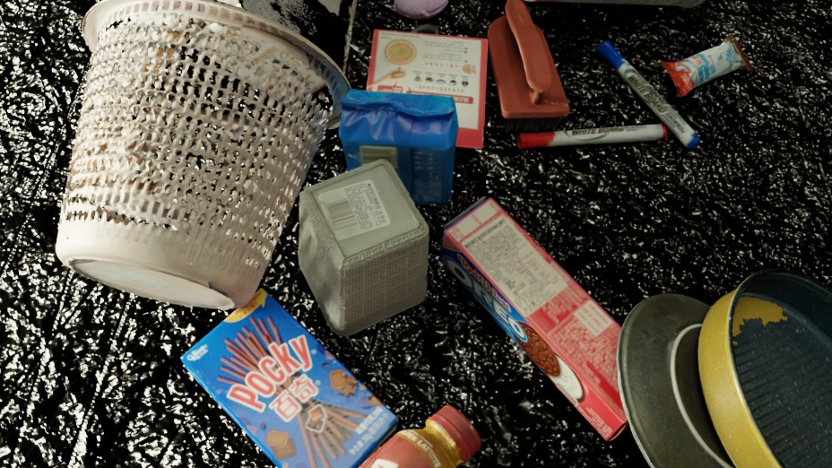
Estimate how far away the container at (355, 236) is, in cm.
66.2
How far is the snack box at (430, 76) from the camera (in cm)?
78.6
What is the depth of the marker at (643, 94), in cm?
83.1
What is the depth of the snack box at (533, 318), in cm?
66.7
